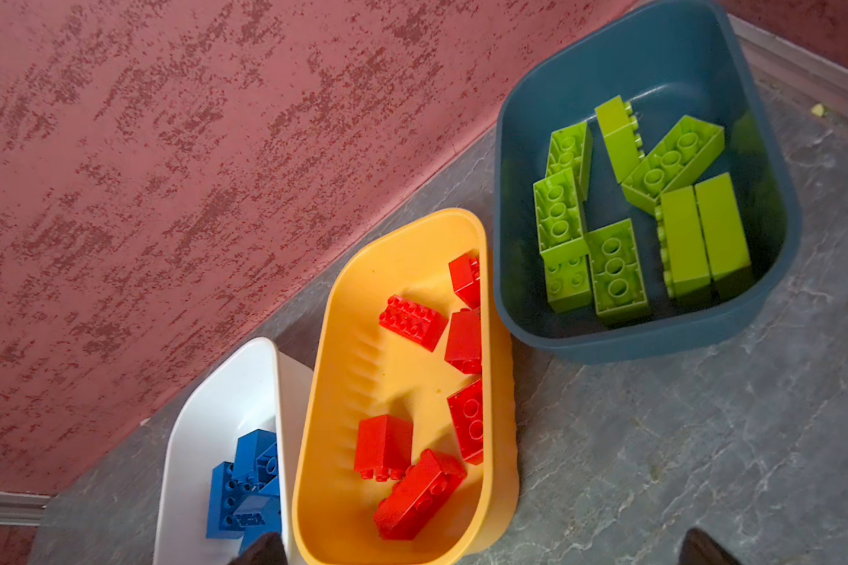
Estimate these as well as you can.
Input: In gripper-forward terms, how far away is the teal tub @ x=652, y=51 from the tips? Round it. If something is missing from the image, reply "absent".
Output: Around 0.31m to go.
